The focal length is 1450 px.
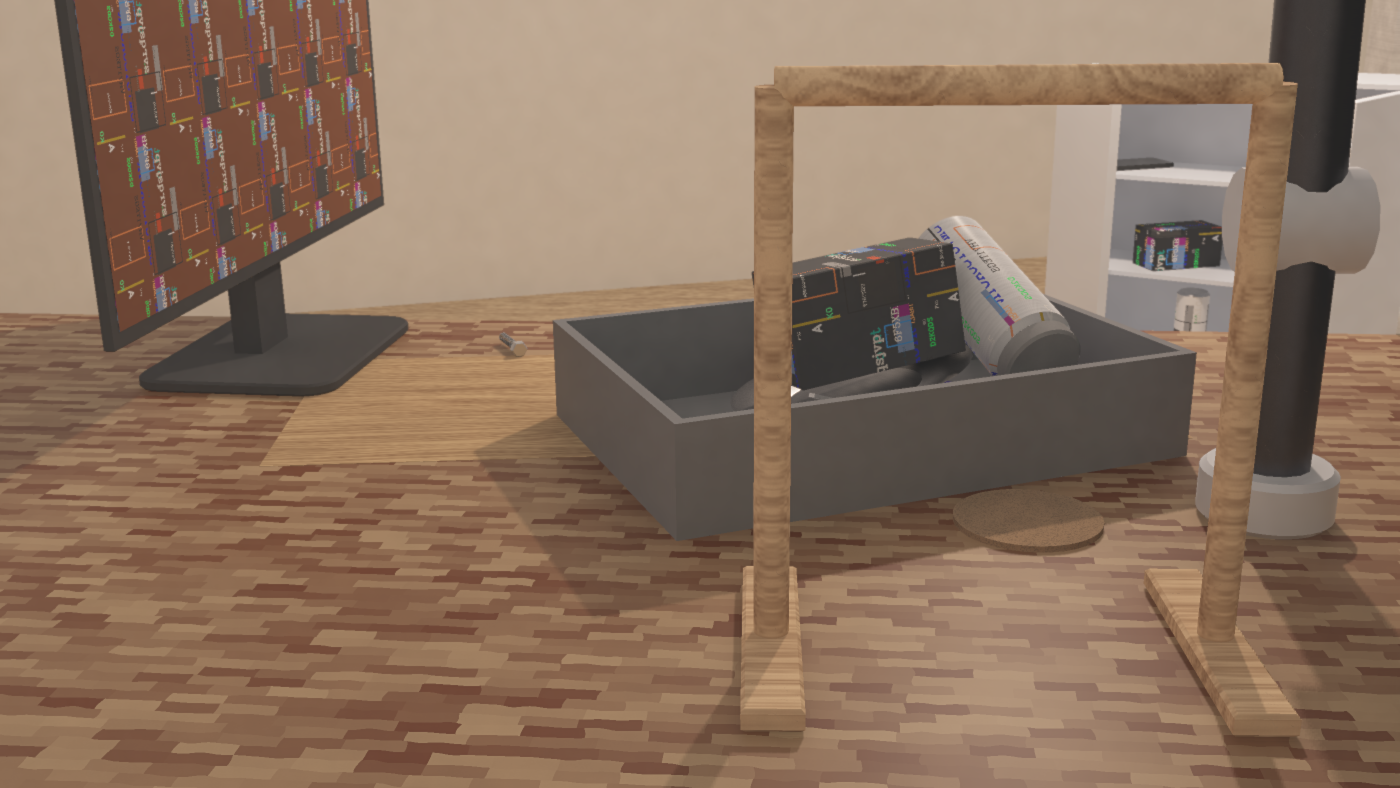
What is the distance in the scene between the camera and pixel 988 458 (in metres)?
0.948

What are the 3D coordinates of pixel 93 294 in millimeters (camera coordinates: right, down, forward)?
(-1705, -280, 4077)

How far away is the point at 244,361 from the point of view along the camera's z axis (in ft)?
4.003

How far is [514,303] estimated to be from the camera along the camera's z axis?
432.1cm

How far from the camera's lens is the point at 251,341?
1239 millimetres

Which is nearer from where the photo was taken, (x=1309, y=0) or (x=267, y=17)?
(x=1309, y=0)

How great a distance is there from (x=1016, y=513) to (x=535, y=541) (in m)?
0.299

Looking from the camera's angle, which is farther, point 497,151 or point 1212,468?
point 497,151

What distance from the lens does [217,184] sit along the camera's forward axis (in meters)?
1.127

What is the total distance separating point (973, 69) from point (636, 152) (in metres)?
3.787

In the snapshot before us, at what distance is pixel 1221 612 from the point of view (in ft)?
2.360

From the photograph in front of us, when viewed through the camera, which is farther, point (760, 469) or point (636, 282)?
point (636, 282)

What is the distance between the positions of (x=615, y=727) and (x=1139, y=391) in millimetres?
479

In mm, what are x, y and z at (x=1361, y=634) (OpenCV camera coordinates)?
(345, 125, 756)

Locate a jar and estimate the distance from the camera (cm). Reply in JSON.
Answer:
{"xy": [1003, 305], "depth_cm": 100.9}

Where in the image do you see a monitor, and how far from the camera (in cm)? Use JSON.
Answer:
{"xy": [224, 178], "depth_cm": 113.8}

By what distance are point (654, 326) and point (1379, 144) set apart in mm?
1419

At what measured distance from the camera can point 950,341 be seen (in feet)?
3.396

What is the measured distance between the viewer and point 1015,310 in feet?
3.286
